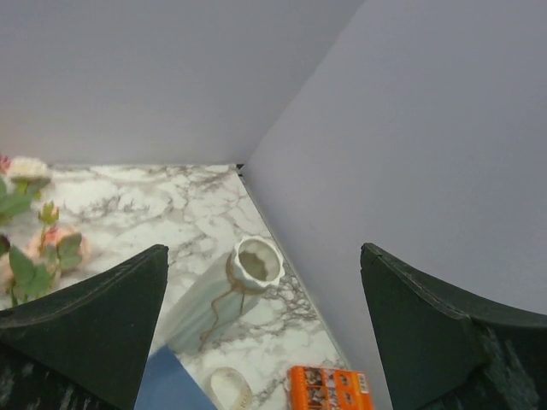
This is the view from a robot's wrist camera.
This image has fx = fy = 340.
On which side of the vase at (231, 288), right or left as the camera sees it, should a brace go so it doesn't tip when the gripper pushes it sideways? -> left
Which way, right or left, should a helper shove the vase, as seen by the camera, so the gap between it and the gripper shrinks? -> right
